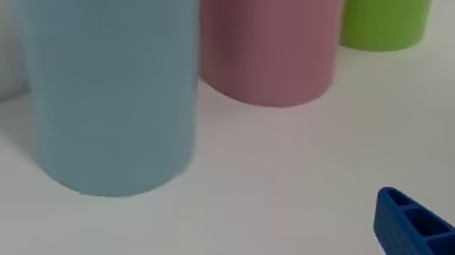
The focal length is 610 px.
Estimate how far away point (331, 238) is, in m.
0.48
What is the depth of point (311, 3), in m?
0.60
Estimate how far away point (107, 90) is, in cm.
47.9
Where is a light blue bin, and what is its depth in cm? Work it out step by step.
Pixel: (106, 47)
Endpoints: (23, 47), (197, 47)
Span in the image = 197 - 23 = 174 px
Physical span ≈ 14.3 cm
Distance = focal length * physical span / span in the image = 610 * 14.3 / 174 = 50.1 cm
